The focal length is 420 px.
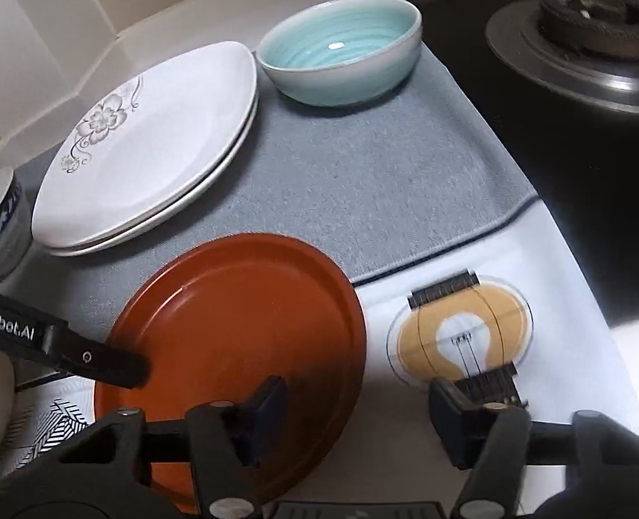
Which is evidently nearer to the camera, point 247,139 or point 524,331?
point 524,331

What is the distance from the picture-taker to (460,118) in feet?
0.799

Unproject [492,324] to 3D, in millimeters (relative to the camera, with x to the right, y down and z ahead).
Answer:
(75, 28, 176)

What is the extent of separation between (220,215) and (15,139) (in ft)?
1.307

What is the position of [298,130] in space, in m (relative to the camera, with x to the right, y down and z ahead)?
(-0.016, -0.092, 0.297)

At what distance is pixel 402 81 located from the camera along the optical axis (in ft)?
0.918

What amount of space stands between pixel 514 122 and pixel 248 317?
0.200 metres

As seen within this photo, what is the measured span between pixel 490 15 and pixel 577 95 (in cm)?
15.3

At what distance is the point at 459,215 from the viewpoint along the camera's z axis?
0.214m

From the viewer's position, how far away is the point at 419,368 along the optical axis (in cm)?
17.6

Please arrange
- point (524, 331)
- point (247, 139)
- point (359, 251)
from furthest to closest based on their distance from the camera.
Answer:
point (247, 139)
point (359, 251)
point (524, 331)

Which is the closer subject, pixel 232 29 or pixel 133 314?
pixel 133 314

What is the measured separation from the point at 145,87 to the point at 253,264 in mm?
271

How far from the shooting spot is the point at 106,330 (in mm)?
244

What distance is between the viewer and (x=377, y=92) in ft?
0.906

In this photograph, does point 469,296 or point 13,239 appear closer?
point 469,296

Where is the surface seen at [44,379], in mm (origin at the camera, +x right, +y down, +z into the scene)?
(-192, 78, 242)

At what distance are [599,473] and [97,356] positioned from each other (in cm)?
19.1

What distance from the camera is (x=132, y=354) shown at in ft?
0.628

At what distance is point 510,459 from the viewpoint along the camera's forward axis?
67 millimetres

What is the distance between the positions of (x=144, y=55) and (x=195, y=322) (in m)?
0.481

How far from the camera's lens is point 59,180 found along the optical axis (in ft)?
1.067

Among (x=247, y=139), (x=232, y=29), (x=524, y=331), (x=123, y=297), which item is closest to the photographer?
(x=524, y=331)
